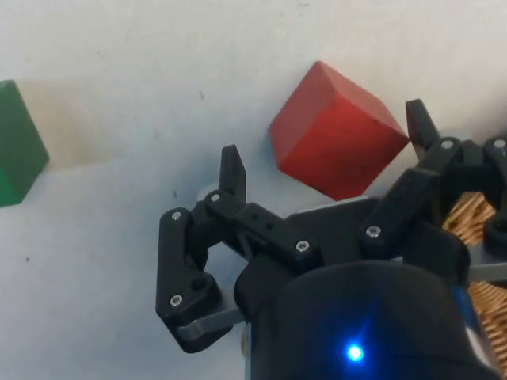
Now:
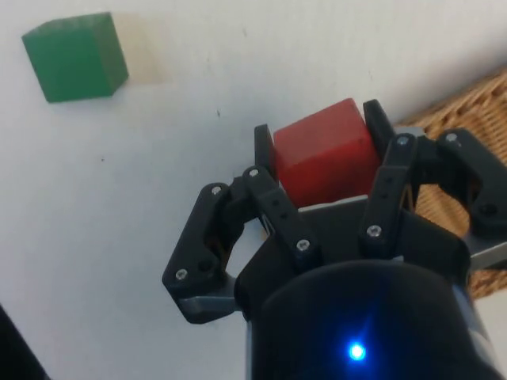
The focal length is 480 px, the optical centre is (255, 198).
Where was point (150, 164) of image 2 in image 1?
[92, 256]
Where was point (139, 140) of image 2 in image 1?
[73, 231]
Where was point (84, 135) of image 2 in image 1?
out of view
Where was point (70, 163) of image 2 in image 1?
out of view
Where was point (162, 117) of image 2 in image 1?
[101, 202]
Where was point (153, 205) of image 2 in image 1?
[101, 301]
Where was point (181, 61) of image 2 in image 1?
[118, 134]
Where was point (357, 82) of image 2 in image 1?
hidden
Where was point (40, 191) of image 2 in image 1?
out of view
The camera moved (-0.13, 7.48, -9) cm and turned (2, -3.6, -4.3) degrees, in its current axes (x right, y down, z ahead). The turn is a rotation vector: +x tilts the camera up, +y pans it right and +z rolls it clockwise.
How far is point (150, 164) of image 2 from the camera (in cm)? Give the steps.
In image 1: (92, 256)
Lens distortion: small
With the camera's turn undone = (92, 256) rotated by (-2, 3.6, 4.3) degrees = (120, 261)
Disparity in y = 261 − 164 = 97 px
Pixels from centre = 261 − 198 = 63 px
Depth = (focal length × move down − pixels from centre × move ahead) / disparity = (480 × 7.48 − 63 × (-9)) / 97 = (3590.4 − (-567)) / 97 = 4157.4 / 97 = 42.9 cm
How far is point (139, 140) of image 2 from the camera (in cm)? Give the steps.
In image 1: (73, 231)
Lens distortion: small
With the camera's turn undone = (73, 231) rotated by (-2, 3.6, 4.3) degrees = (104, 235)
Disparity in y = 235 − 140 = 95 px
Pixels from centre = 235 − 198 = 37 px
Depth = (focal length × move down − pixels from centre × move ahead) / disparity = (480 × 7.48 − 37 × (-9)) / 95 = (3590.4 − (-333)) / 95 = 3923.4 / 95 = 41.3 cm
